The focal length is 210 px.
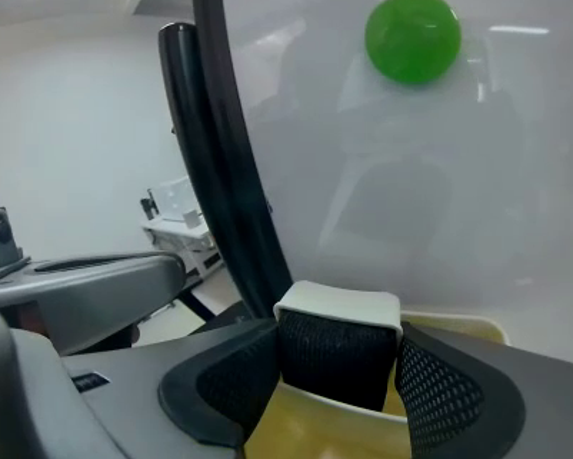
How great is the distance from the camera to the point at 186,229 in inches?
53.40

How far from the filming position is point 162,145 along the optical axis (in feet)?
6.905

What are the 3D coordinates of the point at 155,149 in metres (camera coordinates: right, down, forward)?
(-1.373, -0.775, 2.062)

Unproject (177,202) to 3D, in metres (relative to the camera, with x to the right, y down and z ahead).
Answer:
(-0.738, -0.172, 1.447)

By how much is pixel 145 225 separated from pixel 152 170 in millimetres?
575

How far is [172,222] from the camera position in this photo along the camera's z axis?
63.18 inches

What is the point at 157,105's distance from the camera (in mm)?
1982

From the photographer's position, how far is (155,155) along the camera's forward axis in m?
2.072

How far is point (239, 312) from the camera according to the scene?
1.052 m

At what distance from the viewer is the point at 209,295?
2.147 metres

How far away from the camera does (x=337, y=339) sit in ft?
0.299

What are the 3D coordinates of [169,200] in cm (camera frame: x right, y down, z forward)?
(-83.5, -18.9, 150.5)

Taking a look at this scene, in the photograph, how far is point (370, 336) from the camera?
0.086 m
